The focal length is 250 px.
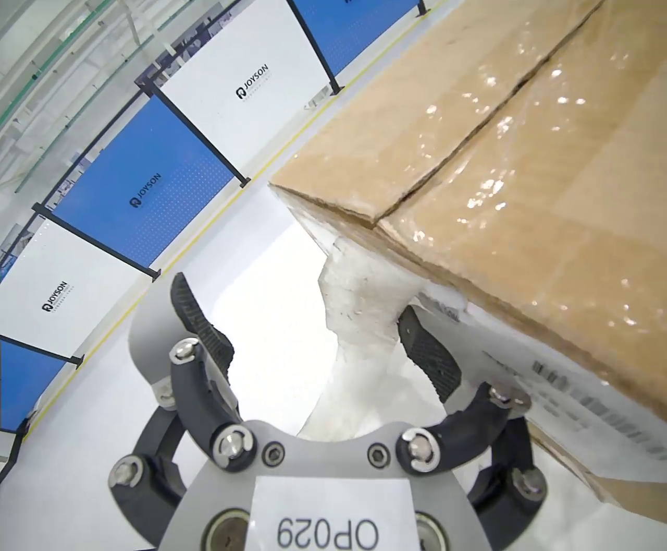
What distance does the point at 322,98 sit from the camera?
102.99 inches

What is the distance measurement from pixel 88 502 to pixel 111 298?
1884mm

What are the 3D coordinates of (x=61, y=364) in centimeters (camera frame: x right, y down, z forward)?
(-300.9, 94.4, 264.6)

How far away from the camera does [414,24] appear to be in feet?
8.420

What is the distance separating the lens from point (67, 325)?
99.04 inches

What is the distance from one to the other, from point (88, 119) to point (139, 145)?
685.6 cm

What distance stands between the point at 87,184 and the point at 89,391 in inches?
73.77

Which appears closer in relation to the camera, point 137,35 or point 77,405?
point 77,405

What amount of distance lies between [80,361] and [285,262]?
2.982 metres

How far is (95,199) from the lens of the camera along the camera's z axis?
2.156 m

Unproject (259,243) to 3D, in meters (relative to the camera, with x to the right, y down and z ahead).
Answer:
(-0.479, -0.285, 1.866)

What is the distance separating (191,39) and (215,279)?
2.078 meters

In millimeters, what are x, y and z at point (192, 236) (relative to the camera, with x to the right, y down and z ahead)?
(-1435, -491, 2696)

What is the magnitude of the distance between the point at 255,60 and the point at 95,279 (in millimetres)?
2653

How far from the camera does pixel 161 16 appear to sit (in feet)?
20.521

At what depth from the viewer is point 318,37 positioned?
91.02 inches

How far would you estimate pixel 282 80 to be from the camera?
7.752ft

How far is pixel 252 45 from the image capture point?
2.122 m

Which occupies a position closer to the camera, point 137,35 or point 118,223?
point 118,223

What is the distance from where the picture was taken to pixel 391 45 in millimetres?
2543
